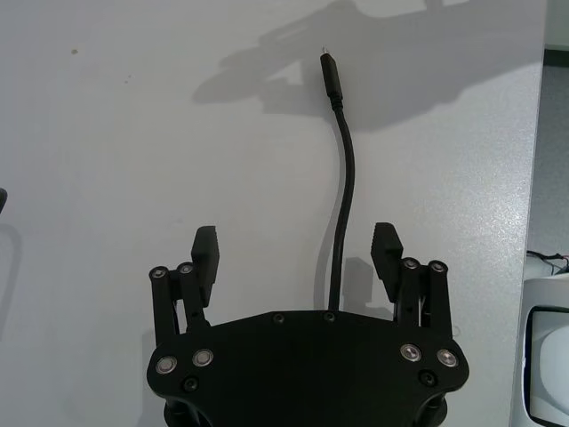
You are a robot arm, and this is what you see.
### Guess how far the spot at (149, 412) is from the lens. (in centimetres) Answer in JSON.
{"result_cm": 16.9}

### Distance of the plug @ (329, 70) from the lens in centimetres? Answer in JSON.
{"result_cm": 22.0}

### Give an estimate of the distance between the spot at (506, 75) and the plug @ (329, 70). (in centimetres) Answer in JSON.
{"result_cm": 10.4}

